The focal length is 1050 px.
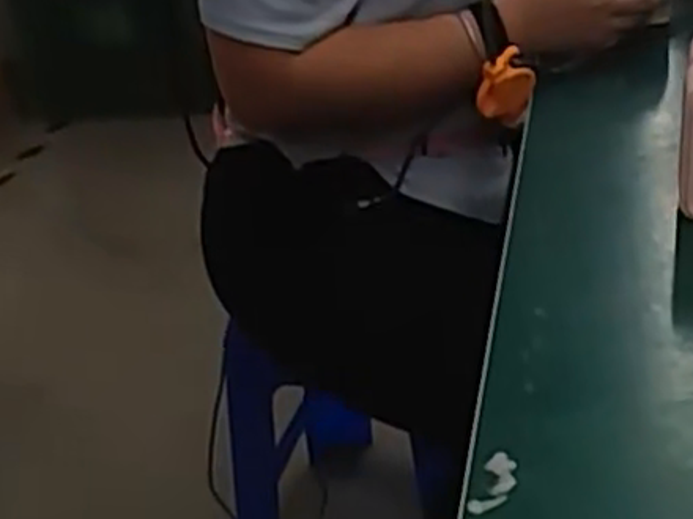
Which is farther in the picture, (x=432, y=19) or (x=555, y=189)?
(x=432, y=19)

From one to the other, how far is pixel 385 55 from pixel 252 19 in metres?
0.118

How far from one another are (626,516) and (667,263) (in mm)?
217

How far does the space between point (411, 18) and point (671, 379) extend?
50.1 centimetres

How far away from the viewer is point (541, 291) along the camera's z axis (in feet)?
2.018

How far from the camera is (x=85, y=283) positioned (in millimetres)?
2157

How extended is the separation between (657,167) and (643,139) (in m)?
0.053

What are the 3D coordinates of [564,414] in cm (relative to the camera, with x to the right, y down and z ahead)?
(11.2, 7.9, 52.3)

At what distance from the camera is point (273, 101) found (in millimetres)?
936

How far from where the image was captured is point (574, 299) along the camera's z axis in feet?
1.980

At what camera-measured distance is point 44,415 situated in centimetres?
203.2

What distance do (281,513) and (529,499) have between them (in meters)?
0.856

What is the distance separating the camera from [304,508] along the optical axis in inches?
52.84

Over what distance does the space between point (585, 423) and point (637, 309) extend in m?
0.104

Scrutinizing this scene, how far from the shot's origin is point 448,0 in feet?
3.063

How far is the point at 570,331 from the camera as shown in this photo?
58.4 cm

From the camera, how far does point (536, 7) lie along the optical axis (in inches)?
36.23

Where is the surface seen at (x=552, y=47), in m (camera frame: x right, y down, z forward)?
(0.183, -0.188, 0.922)

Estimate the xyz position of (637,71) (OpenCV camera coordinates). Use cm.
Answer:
(25.1, -16.4, 88.6)
